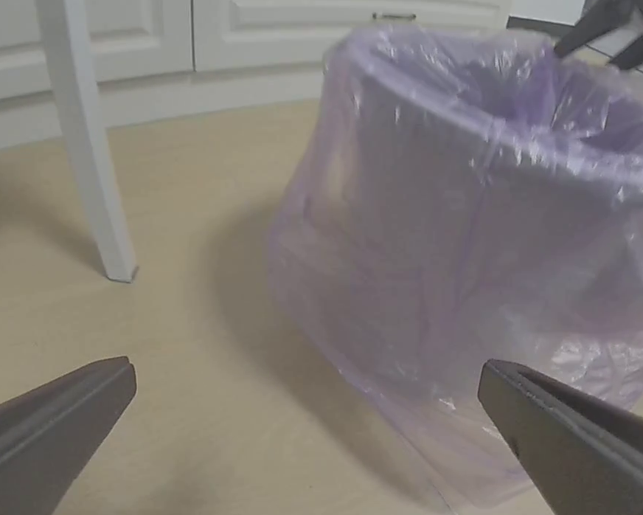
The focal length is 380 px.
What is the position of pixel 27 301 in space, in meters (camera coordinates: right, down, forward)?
(-0.284, 0.055, 0.318)

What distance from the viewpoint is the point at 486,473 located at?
0.276 m

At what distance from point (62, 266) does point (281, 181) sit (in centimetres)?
29.1

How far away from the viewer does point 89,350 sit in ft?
0.990

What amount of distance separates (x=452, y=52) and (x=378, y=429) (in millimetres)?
292

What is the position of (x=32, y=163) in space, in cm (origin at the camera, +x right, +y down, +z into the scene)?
(-42.9, -12.2, 46.4)

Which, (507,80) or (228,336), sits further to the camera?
(228,336)

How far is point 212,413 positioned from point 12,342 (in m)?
0.195

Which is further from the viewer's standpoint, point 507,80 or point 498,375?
point 507,80

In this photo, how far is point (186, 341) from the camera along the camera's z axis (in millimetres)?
326

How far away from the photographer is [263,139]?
0.585 metres

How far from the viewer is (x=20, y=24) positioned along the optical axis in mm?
364

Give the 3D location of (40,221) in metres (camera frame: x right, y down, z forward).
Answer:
(-0.337, -0.030, 0.392)

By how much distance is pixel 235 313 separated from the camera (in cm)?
35.5

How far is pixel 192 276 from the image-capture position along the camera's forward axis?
0.378 m

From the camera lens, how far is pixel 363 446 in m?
0.286

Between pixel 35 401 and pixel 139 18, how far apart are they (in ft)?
1.873

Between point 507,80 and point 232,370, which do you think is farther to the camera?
point 232,370

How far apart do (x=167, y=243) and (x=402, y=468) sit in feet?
1.032

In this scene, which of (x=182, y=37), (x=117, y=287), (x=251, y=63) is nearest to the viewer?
(x=117, y=287)

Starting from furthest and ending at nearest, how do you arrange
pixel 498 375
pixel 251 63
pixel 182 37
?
1. pixel 251 63
2. pixel 182 37
3. pixel 498 375

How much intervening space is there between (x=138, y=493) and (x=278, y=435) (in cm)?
10.9

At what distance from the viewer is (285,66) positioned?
63.0 cm
